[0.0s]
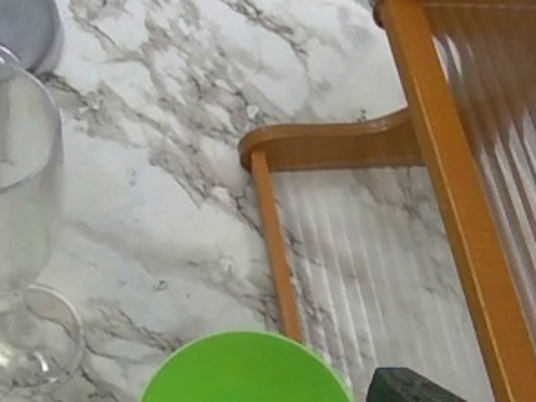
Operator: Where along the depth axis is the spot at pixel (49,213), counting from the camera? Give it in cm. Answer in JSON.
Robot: {"answer_cm": 24.7}
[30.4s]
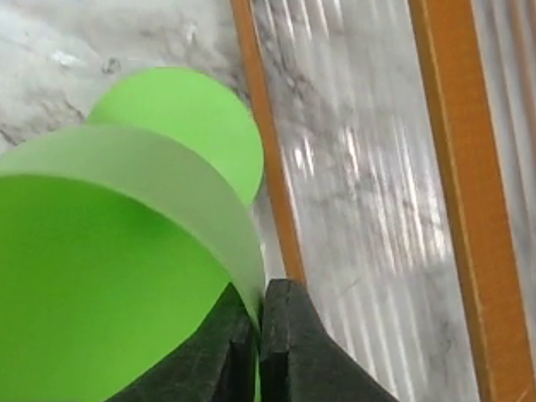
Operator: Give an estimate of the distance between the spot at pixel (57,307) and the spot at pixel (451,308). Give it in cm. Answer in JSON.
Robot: {"answer_cm": 27.9}
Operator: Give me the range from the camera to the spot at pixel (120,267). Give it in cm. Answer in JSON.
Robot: {"answer_cm": 18.3}
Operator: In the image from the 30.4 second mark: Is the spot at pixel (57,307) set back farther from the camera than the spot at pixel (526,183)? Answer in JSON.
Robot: {"answer": false}
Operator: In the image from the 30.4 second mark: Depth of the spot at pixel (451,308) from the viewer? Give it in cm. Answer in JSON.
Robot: {"answer_cm": 39.6}
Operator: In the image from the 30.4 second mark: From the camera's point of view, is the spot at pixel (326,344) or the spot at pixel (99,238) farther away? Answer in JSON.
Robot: {"answer": "spot at pixel (99,238)"}
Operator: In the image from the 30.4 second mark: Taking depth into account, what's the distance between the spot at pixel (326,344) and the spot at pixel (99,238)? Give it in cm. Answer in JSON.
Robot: {"answer_cm": 9.4}
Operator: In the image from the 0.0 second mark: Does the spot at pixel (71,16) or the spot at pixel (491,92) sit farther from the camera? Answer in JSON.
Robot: {"answer": "spot at pixel (71,16)"}
